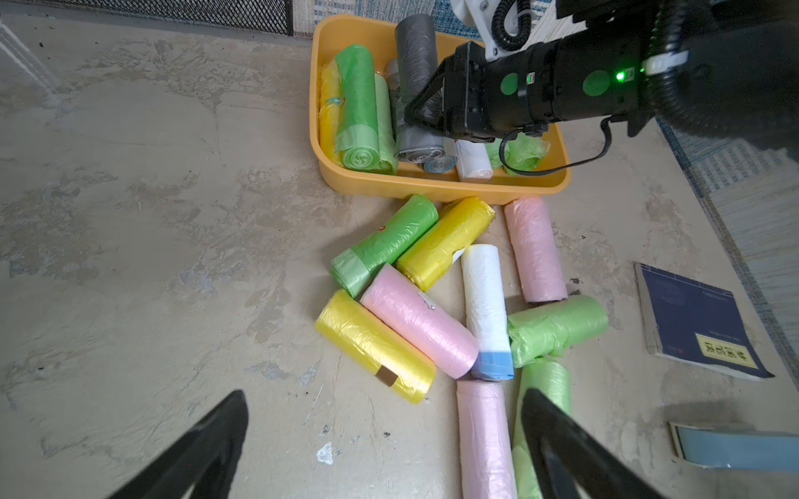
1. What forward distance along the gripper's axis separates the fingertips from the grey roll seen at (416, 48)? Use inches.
13.0 inches
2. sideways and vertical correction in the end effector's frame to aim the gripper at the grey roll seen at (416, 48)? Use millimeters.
37 millimeters right; 131 millimeters up
